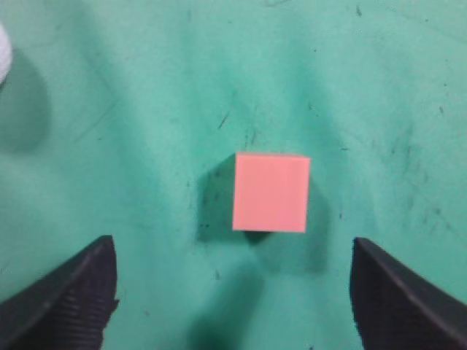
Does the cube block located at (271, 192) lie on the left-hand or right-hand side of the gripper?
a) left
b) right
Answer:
b
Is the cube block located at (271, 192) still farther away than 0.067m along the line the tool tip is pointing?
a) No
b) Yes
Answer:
a
